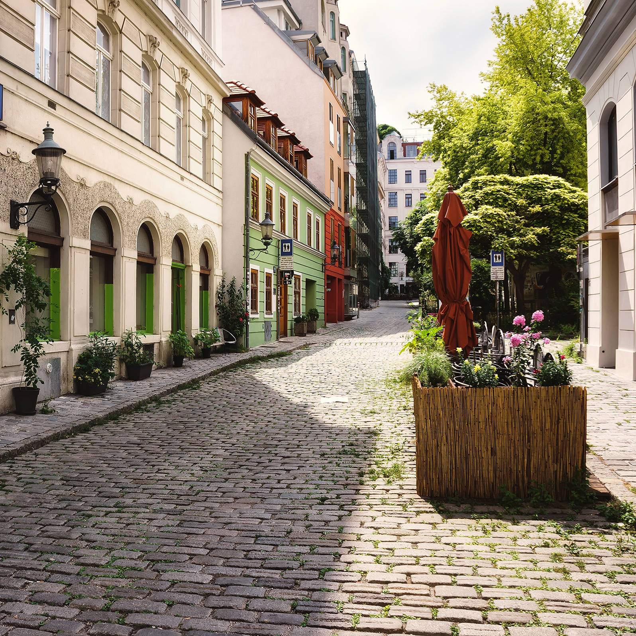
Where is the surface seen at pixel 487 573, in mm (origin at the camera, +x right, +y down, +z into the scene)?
(1049, 1577, 3719)

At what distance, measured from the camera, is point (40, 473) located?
607 cm

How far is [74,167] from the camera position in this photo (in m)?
10.6

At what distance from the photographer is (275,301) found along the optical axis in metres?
23.2

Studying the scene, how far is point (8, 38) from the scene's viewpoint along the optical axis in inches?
341

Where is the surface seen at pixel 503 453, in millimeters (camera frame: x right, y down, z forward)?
(1569, 1148, 5105)

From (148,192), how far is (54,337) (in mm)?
4739

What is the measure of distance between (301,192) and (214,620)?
80.2 feet

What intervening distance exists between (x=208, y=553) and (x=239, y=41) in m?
30.8

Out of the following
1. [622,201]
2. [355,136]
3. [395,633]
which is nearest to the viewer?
[395,633]

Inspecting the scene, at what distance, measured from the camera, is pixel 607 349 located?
14.1 meters

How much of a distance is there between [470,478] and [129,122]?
10.9m

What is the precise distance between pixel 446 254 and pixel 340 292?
2790 centimetres

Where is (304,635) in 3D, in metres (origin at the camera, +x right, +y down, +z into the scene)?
(-0.07, 1.60, 3.04)

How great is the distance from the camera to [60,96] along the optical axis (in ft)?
32.9

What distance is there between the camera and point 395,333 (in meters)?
26.7

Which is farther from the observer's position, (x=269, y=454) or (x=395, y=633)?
(x=269, y=454)

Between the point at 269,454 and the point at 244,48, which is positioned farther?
the point at 244,48

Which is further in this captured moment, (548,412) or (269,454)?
(269,454)

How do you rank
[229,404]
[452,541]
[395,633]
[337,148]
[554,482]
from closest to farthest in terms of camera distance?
1. [395,633]
2. [452,541]
3. [554,482]
4. [229,404]
5. [337,148]

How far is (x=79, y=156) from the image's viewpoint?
35.2 ft

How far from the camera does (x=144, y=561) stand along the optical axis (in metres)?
3.95

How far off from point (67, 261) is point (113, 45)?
16.4 ft
